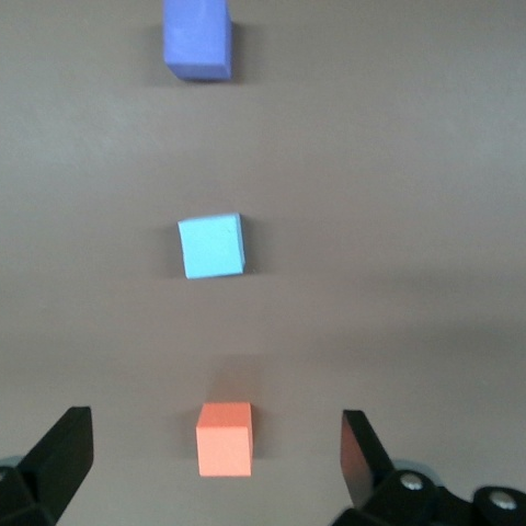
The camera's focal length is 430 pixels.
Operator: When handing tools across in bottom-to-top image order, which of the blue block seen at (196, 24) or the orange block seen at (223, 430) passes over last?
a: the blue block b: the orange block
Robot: a: the blue block
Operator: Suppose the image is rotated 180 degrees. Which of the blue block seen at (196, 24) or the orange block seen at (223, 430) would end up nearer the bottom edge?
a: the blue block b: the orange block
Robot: a: the blue block
